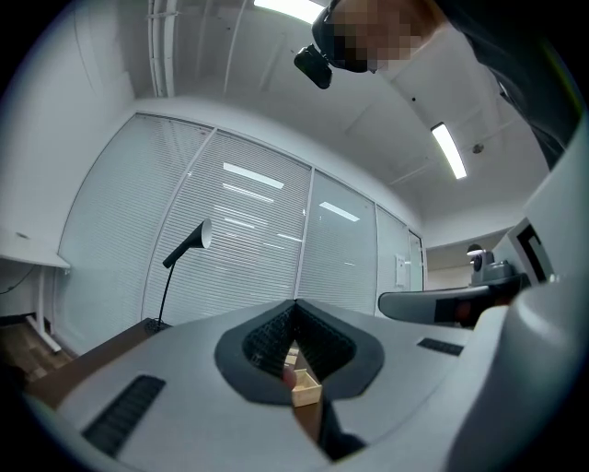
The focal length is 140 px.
pixel <241, 217> depth ... 1.03 metres
pixel <170, 182> vs pixel <375, 277> farther ... pixel <375, 277>
depth reading for pixel <279, 107> ... 1.48 metres
range to pixel <413, 246> ... 2.30 metres
pixel <363, 323> camera range ... 0.07 metres
measured depth of pixel <340, 142> ... 1.85 metres
pixel <241, 217> / pixel <363, 323> distance ... 1.07 metres
Euclidean pixel <375, 277>–pixel <413, 246> ... 1.63 metres
